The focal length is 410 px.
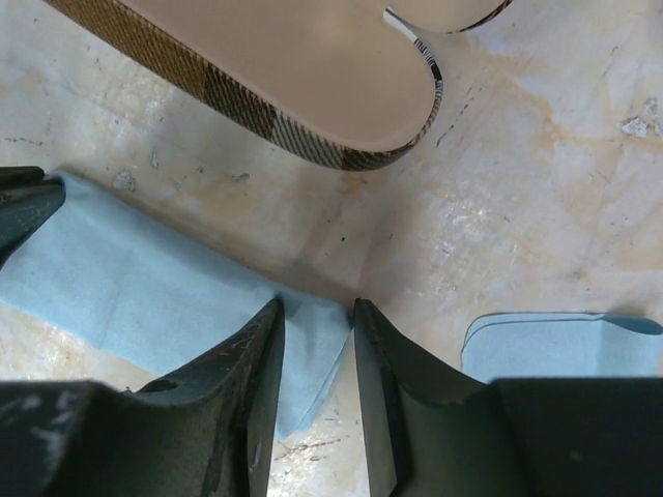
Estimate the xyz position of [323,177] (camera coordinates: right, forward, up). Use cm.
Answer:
(-0.3, 13.8, 2.5)

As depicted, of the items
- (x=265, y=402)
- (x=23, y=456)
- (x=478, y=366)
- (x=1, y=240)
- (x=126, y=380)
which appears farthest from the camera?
(x=126, y=380)

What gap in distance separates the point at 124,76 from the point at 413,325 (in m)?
0.13

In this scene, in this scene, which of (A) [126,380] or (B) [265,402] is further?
(A) [126,380]

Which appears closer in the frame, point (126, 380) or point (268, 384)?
point (268, 384)

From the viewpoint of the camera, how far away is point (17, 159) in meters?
0.15

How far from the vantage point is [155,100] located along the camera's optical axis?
0.14 metres

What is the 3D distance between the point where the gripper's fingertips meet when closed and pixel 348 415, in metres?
0.05

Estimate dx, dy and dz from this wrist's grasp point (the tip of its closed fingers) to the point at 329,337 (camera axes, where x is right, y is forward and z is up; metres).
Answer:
(0.003, 0.006, -0.012)

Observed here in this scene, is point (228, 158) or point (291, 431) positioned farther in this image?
point (291, 431)

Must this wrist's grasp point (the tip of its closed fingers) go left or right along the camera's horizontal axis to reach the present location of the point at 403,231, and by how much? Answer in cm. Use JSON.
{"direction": "right", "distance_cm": 2.9}

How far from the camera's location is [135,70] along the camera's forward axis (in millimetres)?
133

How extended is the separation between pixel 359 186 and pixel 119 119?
0.283ft

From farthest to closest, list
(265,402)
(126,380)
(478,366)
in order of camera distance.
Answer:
(126,380) → (478,366) → (265,402)

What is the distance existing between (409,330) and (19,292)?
6.25 inches

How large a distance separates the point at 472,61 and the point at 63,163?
0.14 m

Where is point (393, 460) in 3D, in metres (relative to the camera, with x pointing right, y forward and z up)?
(0.010, 0.067, -0.035)

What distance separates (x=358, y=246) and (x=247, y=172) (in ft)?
0.15

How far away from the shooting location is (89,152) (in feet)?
0.47

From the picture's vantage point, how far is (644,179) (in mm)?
128

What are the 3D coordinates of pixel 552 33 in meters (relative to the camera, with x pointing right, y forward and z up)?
(0.065, 0.118, 0.064)

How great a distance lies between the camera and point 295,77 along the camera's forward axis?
3.42 inches

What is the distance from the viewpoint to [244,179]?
5.56 inches

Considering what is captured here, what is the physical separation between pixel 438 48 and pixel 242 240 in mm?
91

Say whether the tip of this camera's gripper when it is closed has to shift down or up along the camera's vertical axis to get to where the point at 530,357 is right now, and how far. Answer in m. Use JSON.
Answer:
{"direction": "down", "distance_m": 0.019}

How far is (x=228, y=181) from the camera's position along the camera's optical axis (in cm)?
14.2

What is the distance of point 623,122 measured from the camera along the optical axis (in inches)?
4.87
